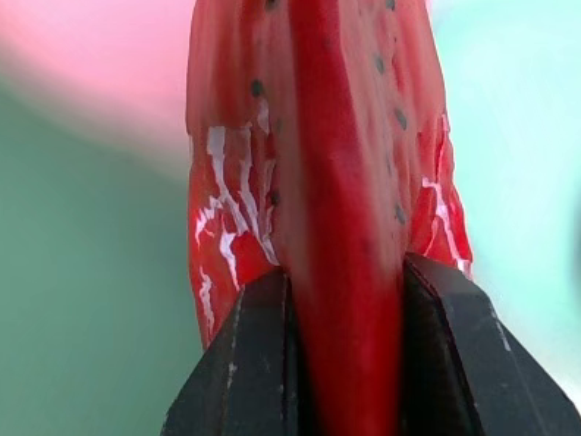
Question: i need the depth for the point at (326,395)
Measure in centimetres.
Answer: 6.9 centimetres.

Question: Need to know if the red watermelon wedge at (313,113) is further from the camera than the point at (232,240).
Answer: No.

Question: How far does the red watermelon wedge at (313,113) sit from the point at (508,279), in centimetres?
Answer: 17.9 centimetres.

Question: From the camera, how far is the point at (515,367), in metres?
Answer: 0.064 metres.

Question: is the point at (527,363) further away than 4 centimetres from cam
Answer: Yes.

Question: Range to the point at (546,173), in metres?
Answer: 0.251 metres.

